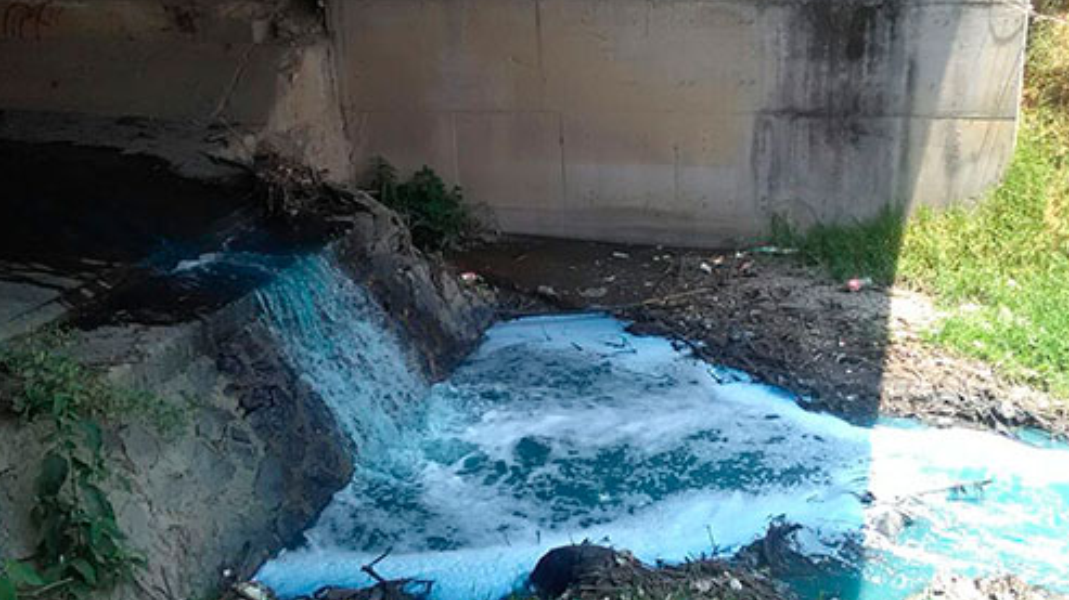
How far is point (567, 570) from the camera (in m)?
5.56
